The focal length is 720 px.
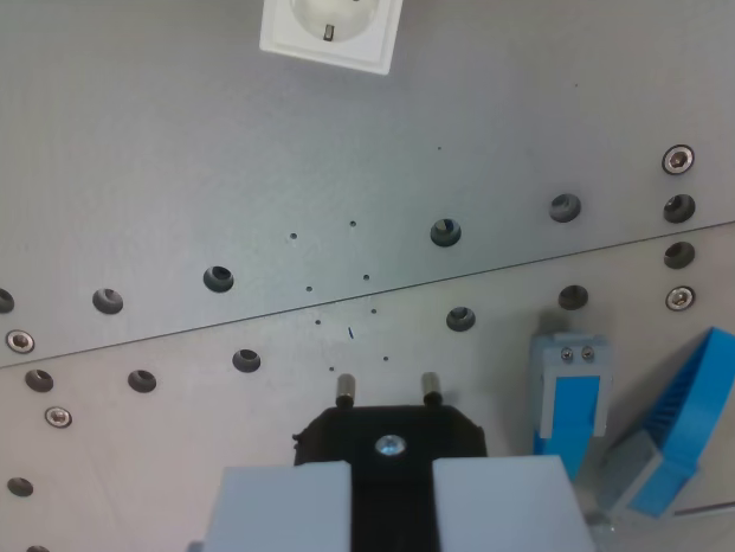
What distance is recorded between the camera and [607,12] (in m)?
0.37

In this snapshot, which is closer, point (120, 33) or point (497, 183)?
point (120, 33)

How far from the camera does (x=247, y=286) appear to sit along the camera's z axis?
0.44m

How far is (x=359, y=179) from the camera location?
0.41 m

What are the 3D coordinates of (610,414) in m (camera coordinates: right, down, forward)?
(0.163, 0.093, 0.484)

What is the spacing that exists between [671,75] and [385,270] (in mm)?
188

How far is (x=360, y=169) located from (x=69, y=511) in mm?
328

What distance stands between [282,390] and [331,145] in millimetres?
168

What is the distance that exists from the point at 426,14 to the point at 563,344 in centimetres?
20.0

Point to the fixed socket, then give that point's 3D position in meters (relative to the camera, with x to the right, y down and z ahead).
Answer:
[333, 26], at (-0.016, -0.115, 0.336)

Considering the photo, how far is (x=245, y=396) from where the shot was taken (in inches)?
18.65

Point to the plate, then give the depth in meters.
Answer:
(169, 171), 0.406 meters

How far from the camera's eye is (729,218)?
42.1cm

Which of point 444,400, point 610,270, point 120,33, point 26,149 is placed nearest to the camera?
point 120,33

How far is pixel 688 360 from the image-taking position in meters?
0.47

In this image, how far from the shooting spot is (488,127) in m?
0.40

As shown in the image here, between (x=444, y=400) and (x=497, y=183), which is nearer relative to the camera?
(x=497, y=183)

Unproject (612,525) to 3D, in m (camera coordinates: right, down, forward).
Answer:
(0.179, 0.182, 0.523)

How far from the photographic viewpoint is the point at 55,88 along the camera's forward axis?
0.39m
